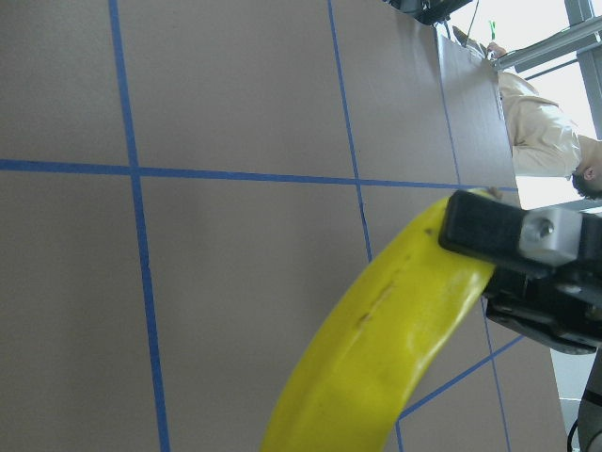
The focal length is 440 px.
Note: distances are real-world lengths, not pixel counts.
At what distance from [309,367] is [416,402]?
68.8cm

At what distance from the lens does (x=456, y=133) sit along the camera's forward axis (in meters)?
1.065

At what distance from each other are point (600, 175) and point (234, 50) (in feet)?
6.545

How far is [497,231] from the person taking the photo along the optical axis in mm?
150

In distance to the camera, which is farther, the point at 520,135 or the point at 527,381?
the point at 520,135

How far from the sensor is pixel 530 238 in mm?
147

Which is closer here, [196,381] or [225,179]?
[196,381]

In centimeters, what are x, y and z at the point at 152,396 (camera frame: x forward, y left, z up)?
(44.0, 14.9, -17.0)

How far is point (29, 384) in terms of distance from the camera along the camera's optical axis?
368mm

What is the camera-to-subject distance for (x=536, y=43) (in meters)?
1.233

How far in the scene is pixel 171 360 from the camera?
1.511 ft

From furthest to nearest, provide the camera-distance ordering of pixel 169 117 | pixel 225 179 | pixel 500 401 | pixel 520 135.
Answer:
pixel 520 135
pixel 500 401
pixel 225 179
pixel 169 117

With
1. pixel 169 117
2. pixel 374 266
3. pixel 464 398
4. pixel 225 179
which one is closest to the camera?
pixel 374 266

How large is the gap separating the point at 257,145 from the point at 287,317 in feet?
0.777

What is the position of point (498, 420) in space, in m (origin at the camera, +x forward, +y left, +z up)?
(0.962, -0.435, -0.425)

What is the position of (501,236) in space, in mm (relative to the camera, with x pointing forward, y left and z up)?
(150, -69, -3)

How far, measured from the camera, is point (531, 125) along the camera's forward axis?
189.4cm

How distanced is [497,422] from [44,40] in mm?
1059

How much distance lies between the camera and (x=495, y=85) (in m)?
1.323

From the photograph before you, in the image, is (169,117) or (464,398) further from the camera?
(464,398)

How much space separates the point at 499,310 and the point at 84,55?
1.496 feet

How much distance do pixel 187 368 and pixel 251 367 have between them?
8.8 cm

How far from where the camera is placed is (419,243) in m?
0.154
